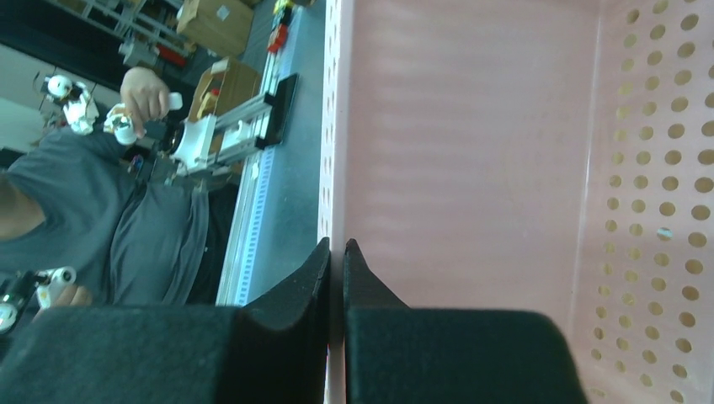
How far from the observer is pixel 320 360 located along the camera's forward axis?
0.09m

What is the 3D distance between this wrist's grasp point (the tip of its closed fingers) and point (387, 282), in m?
0.08

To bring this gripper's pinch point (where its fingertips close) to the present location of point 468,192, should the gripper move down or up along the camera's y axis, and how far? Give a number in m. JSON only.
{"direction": "up", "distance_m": 0.024}

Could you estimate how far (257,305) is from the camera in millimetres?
82

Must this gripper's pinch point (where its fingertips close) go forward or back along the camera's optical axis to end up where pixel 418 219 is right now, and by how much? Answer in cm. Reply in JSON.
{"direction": "forward", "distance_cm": 7.2}

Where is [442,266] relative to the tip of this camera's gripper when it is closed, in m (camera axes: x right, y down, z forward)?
(0.062, 0.023, 0.082)

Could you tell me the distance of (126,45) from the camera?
4.13m

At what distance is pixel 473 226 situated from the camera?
0.23m

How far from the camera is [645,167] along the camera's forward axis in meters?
0.22

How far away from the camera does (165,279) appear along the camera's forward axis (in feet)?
3.08

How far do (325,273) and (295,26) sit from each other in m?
0.88

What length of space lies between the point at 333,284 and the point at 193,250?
0.95 meters

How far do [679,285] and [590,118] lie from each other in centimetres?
11.2

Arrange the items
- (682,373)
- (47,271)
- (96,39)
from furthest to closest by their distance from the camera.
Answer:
(96,39) → (47,271) → (682,373)

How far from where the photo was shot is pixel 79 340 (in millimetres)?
32

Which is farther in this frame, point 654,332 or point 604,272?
point 604,272

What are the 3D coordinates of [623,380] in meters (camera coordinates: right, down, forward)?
(0.168, 0.113, 0.223)

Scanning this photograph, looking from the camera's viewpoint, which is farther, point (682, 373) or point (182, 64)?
point (182, 64)

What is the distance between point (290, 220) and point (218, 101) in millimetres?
1774

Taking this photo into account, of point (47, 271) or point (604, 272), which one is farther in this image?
point (47, 271)

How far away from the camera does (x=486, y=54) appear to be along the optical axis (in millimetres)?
220

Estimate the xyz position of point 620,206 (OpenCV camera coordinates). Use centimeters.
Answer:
(17.0, 0.4, 22.8)

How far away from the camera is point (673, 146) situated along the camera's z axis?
0.20m

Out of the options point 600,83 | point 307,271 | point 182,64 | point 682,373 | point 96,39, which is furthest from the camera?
point 182,64

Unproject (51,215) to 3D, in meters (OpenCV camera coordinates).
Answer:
(-0.725, 0.036, 0.861)

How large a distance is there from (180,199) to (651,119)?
1053mm

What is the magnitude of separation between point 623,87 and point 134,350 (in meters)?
0.28
